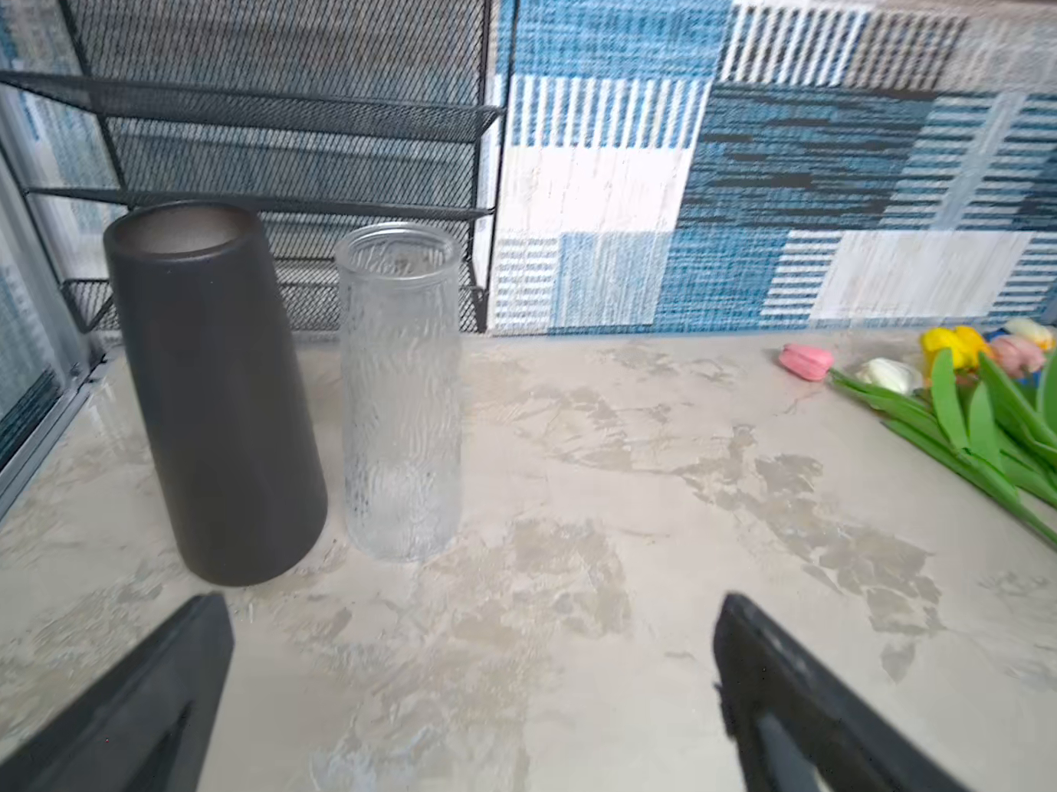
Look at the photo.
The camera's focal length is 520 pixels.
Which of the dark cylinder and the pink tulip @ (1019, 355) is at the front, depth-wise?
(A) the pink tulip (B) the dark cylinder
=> B
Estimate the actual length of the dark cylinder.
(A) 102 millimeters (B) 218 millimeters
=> B
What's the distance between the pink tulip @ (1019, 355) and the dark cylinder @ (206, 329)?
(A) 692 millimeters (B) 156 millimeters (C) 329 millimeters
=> A
